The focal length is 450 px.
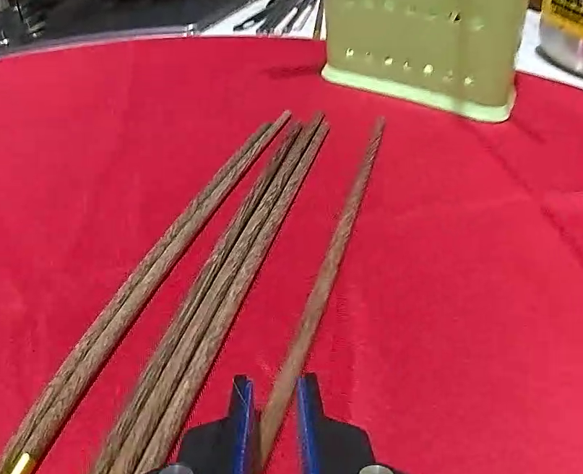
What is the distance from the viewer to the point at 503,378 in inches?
5.49

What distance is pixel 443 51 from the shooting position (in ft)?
0.847

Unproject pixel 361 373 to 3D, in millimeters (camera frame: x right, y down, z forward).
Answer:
(24, 46, 145)

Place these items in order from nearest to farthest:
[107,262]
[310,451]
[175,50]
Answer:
[310,451] → [107,262] → [175,50]

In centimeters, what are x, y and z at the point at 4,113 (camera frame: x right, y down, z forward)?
(-26.1, -12.0, 33.8)

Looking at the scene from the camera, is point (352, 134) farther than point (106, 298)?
Yes

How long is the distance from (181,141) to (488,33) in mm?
201

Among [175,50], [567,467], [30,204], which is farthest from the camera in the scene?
[175,50]

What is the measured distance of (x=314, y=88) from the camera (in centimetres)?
30.7

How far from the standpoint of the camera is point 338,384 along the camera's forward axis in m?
0.143

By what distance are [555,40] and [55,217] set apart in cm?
45.2

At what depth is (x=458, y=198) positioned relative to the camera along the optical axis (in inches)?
8.38

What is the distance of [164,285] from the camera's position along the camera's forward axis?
0.179 m

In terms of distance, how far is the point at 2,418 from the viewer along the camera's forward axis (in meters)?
0.132

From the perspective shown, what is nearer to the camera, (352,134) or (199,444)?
(199,444)

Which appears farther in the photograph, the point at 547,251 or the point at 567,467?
the point at 547,251

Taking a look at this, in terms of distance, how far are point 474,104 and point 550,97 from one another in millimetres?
100

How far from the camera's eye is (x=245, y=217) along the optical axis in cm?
20.3

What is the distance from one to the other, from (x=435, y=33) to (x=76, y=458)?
292 millimetres

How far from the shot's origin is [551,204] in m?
0.208

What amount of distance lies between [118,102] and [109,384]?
0.244 meters

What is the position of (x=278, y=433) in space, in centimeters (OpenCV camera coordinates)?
(-0.4, 6.2, 13.1)

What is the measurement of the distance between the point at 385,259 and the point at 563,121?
210 mm
